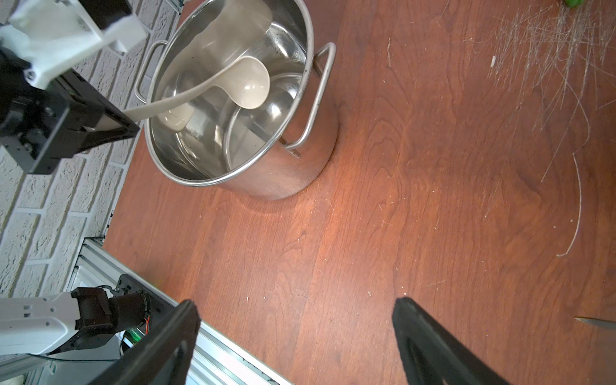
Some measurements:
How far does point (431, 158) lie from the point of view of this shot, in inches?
12.3 inches
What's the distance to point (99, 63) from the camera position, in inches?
22.3 inches
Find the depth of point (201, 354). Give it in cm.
39.2 centimetres
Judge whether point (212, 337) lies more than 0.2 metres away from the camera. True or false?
true
